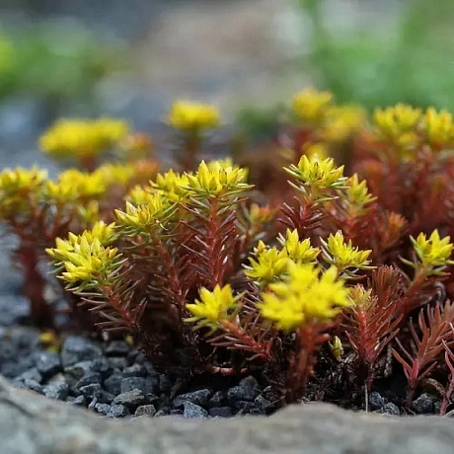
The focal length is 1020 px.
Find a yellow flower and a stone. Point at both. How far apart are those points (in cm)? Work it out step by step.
Yellow flower: at (304, 297), depth ≈ 22.0 cm
Stone: at (79, 350), depth ≈ 29.2 cm
Difference across the image ≈ 6.2 cm
Depth difference = 29.2 − 22.0 = 7.2 cm
Distance = √(difference across the image² + depth difference²) = √(6.2² + 7.2²) = 9.5 cm
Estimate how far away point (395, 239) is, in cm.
27.7
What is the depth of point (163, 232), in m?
0.262
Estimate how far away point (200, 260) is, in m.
0.258
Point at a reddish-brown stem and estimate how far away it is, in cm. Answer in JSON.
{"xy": [35, 286], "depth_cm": 31.6}
